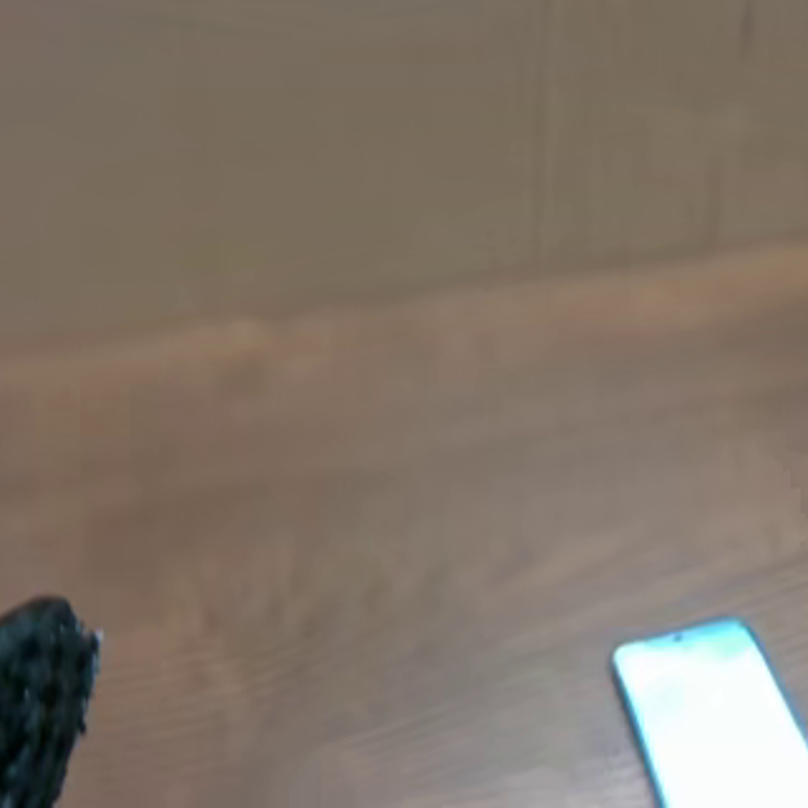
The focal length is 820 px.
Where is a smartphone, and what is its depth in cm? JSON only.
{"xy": [726, 748], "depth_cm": 38.4}
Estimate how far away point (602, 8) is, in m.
0.54
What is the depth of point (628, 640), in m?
0.43
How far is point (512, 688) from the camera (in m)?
0.42
